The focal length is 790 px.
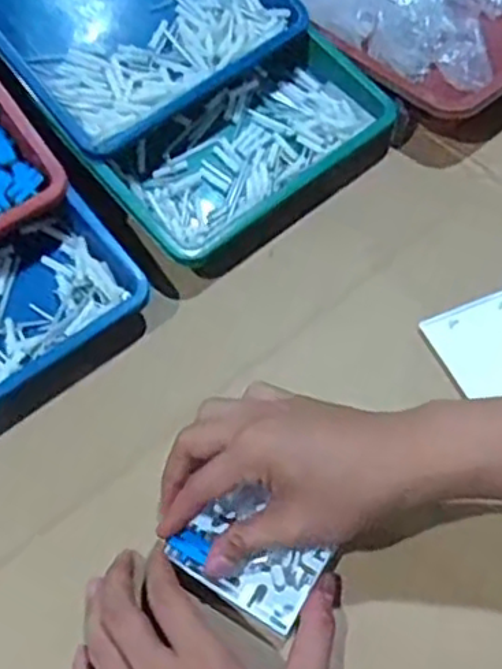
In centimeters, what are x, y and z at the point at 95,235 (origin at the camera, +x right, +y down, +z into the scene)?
(-11.5, -7.3, 57.5)

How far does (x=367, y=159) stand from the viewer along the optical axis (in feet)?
2.130

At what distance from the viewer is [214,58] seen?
64.3 cm

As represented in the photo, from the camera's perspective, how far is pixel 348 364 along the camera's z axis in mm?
584

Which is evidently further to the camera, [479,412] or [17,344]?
[17,344]

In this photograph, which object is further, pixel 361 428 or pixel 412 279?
pixel 412 279

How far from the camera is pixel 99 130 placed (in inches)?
23.35

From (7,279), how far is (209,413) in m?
0.204

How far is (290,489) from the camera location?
424 mm

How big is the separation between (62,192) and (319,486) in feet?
0.963

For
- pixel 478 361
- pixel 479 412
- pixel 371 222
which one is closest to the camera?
pixel 479 412

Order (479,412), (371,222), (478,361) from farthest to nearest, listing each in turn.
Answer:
1. (371,222)
2. (478,361)
3. (479,412)

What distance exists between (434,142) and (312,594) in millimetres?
397

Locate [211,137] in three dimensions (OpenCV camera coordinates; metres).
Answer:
(-0.033, -0.164, 0.646)

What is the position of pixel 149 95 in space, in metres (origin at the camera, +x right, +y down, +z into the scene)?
(-0.081, -0.191, 0.617)

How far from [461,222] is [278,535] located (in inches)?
12.04

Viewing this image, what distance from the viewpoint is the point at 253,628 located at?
1.511 feet

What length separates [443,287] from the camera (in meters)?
0.599

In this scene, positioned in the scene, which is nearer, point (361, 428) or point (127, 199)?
point (361, 428)

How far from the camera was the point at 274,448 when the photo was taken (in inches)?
16.63

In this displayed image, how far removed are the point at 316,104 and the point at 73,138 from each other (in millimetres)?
212

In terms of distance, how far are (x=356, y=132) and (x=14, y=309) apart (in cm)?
31.3

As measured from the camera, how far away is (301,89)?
67.2 cm
